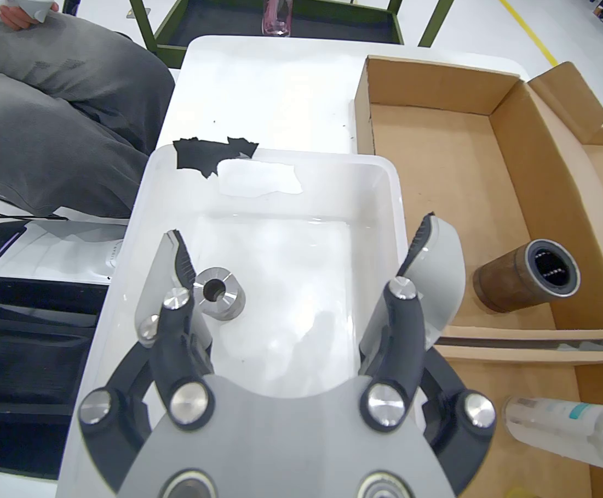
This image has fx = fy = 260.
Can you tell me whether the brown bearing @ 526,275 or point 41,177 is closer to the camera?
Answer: the brown bearing @ 526,275
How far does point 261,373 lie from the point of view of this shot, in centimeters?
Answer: 24.3 centimeters
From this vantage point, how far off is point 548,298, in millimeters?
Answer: 207 millimeters
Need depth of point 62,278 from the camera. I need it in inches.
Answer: 18.8 inches
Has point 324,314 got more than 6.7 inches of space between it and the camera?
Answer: yes
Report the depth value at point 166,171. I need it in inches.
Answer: 8.3 inches
